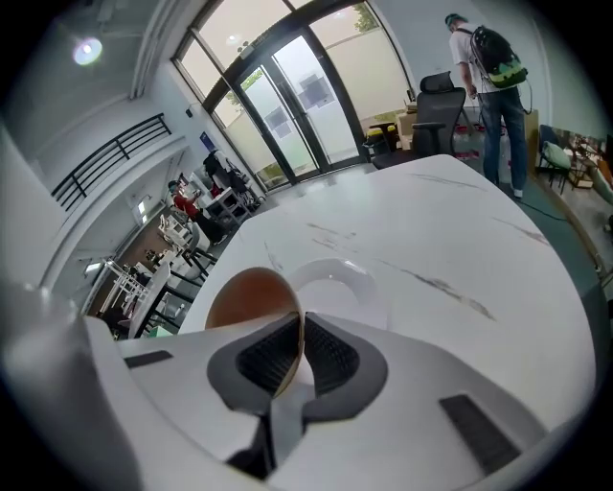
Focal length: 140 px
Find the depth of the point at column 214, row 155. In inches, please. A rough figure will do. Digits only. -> 99
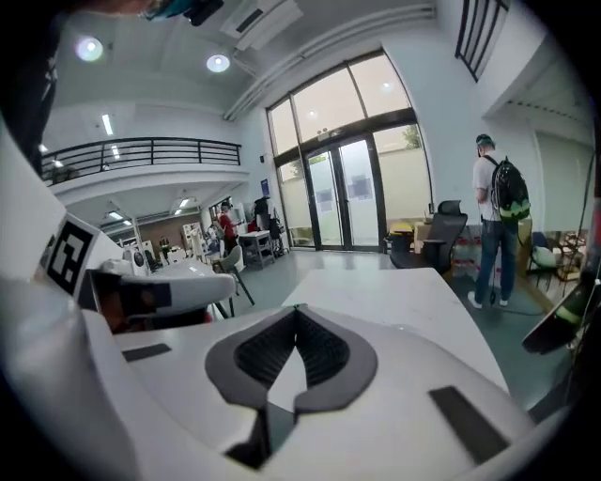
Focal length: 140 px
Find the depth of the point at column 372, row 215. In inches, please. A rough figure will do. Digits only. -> 106
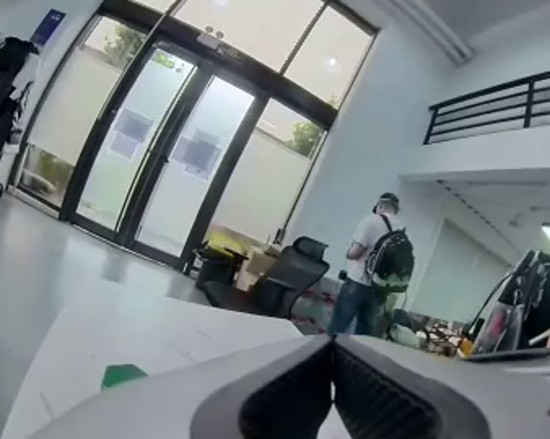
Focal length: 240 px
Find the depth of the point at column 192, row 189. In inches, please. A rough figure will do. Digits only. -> 116
